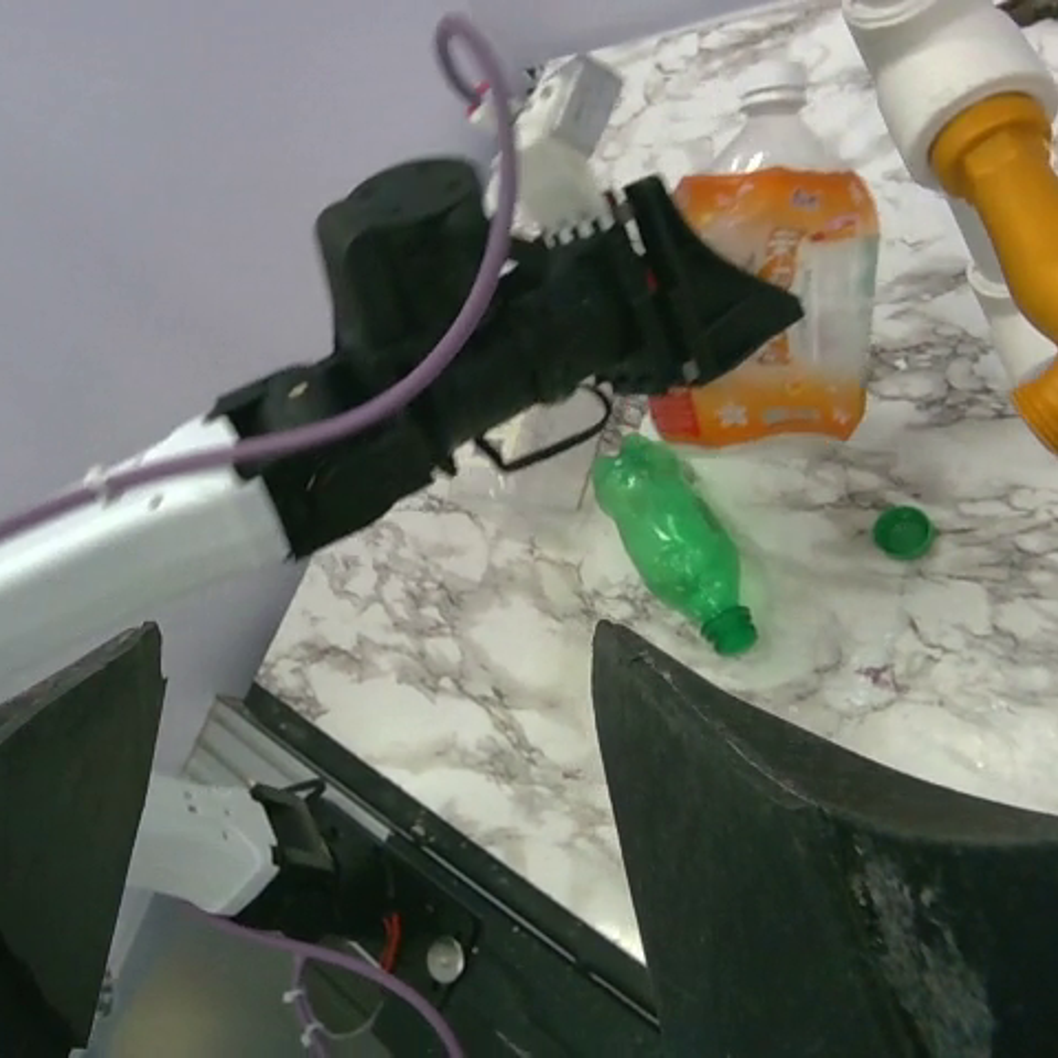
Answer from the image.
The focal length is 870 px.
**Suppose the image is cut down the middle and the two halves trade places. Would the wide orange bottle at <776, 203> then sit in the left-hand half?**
yes

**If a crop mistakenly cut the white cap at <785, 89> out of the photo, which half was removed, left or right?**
right

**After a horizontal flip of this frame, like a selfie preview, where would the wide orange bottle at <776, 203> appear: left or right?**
left

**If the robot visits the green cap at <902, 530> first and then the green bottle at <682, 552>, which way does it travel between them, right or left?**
left

